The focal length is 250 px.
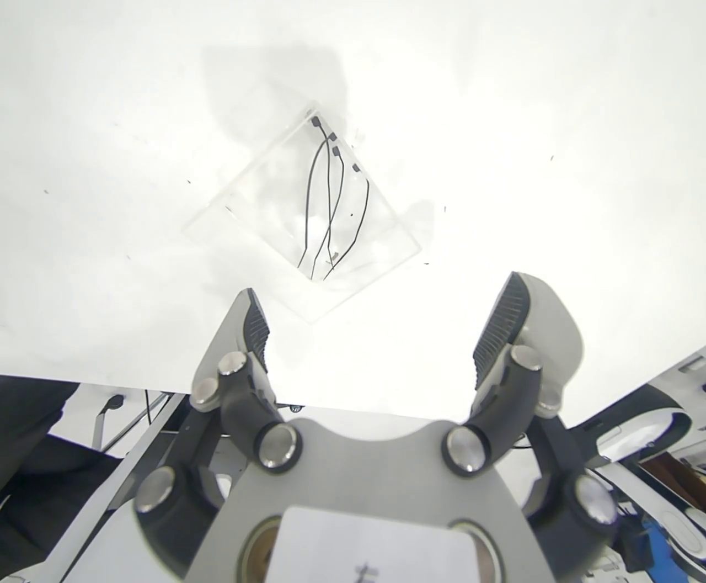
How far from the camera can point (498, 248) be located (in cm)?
20.5

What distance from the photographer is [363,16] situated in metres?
0.119

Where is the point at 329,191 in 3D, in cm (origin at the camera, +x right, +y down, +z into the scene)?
(-2.9, -5.3, 16.1)

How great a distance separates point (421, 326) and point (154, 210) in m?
0.226

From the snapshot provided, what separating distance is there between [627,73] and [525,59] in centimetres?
6.8

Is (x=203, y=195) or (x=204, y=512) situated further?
(x=203, y=195)

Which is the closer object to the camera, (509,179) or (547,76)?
(547,76)

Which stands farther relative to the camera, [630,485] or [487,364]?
[630,485]

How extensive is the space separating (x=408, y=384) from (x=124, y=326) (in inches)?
11.09

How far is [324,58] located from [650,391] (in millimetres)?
2528

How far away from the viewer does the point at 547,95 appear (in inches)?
5.79

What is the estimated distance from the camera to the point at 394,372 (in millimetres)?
283

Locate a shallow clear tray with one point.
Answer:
(249, 220)

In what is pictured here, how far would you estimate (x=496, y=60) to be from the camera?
13.5 cm

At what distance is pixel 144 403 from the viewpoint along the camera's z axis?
1.332m

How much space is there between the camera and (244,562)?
43 millimetres

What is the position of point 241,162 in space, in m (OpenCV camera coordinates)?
(-0.079, -0.066, 0.147)

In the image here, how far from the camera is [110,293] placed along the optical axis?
0.603 feet
